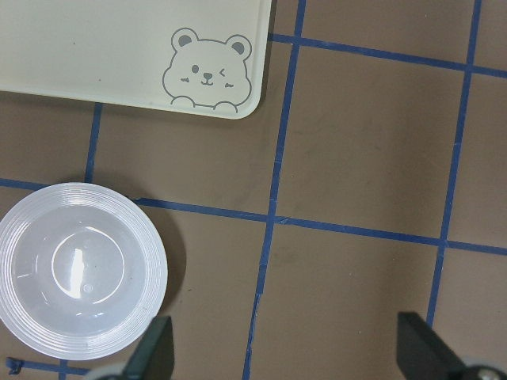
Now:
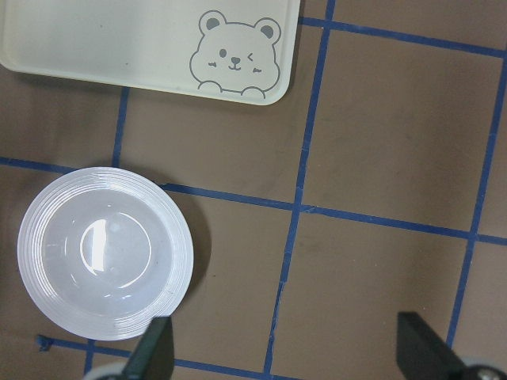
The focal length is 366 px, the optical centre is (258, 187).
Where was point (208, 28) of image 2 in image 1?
[181, 44]
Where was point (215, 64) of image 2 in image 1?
[187, 80]
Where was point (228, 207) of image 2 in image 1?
[203, 220]
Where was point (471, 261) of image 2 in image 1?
[442, 268]
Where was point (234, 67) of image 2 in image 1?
[207, 82]
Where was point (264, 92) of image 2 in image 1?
[236, 106]
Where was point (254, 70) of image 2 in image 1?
[226, 85]
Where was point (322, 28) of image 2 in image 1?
[291, 44]
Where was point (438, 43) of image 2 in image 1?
[402, 58]
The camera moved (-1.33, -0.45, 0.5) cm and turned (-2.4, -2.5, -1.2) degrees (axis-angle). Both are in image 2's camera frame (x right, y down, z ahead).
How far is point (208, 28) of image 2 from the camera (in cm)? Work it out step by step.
Same point in image 1: (181, 44)
Lens distortion: small
With the camera's turn undone = (181, 44) rotated by (2.4, 2.5, 1.2) degrees = (200, 26)
Parallax in x = 200 - 208 = -8 px, too small to triangulate
Depth ~ 46.9 cm
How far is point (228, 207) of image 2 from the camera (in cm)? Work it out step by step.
Same point in image 1: (203, 220)
Lens distortion: small
With the camera's turn undone = (203, 220) rotated by (2.4, 2.5, 1.2) degrees = (219, 203)
Parallax in x = 219 - 228 = -9 px, too small to triangulate
Depth ~ 48.9 cm
